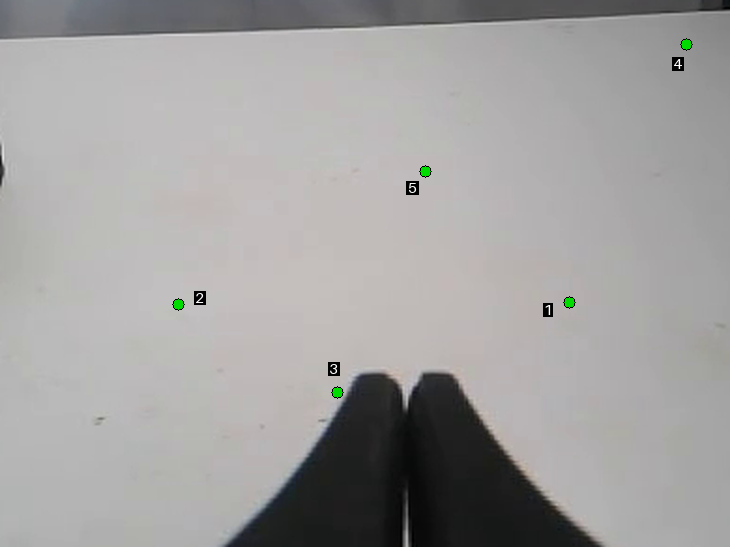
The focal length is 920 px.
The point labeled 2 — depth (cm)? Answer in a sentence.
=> The point labeled 2 sits about 42.4 centimeters away.
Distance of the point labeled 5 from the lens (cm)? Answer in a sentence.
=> It's about 50.3 centimeters away.
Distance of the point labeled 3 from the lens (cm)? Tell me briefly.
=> Around 37.3 centimeters.
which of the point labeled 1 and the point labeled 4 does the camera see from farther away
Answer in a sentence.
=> The point labeled 4 sits farther back.
